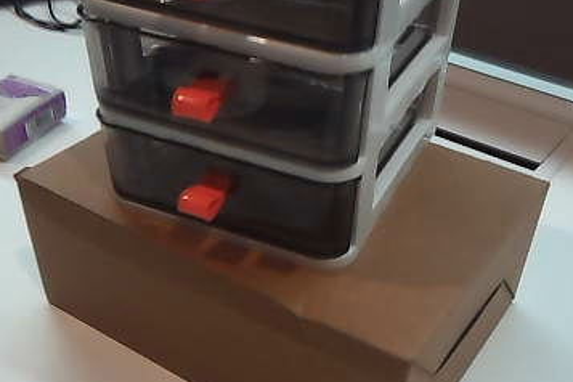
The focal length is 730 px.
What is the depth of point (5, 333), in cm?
42.1
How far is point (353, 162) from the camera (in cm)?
30.6
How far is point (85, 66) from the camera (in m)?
0.679
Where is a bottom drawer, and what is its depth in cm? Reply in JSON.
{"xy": [280, 209], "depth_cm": 32.6}
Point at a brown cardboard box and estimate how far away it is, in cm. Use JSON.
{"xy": [344, 358], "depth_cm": 31.8}
